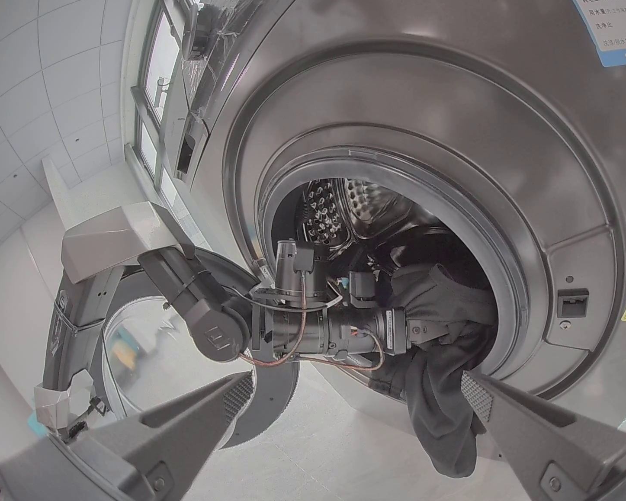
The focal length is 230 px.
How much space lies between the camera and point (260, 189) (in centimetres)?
25.6

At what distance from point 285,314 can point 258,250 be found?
17.2cm

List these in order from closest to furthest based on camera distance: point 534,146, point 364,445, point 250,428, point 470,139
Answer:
point 534,146, point 470,139, point 250,428, point 364,445

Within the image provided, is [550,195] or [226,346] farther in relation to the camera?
[226,346]

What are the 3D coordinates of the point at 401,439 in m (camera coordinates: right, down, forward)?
(0.203, 0.476, 0.423)

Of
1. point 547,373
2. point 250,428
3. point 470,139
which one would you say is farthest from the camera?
point 250,428

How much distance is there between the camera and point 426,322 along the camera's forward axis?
20.8 centimetres

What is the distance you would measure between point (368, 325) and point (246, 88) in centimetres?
24.7

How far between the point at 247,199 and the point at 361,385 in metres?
0.397

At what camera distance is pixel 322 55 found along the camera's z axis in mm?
115

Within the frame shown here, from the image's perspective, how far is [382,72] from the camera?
102 mm

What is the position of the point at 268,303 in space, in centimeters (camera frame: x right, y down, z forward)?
(-4.1, 4.8, 20.6)

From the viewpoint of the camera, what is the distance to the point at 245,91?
0.565ft

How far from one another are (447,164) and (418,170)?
18mm

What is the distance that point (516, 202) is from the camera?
9.1 cm

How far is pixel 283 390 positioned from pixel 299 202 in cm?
34.9

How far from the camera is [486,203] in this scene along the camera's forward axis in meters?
0.105

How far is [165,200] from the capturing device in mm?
3226

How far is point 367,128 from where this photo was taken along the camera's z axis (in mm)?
132

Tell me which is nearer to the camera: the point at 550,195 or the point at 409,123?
the point at 550,195

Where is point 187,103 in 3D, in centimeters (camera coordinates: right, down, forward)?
(-15.5, -17.4, 22.9)

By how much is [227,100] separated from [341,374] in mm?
489

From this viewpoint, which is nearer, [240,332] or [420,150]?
[420,150]
